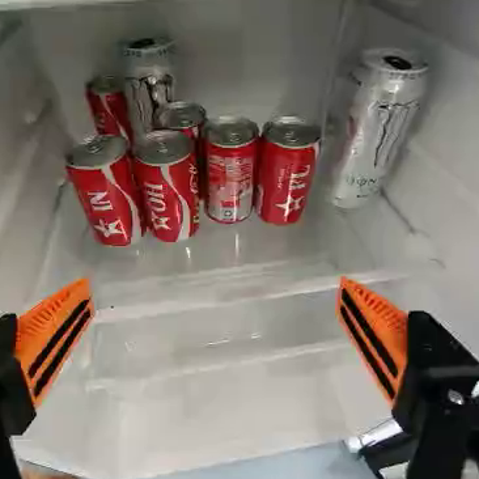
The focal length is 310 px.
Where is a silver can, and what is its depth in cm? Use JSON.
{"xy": [389, 77], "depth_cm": 25.8}
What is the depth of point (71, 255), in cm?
38.4
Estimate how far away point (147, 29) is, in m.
0.369
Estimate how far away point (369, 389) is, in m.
0.534
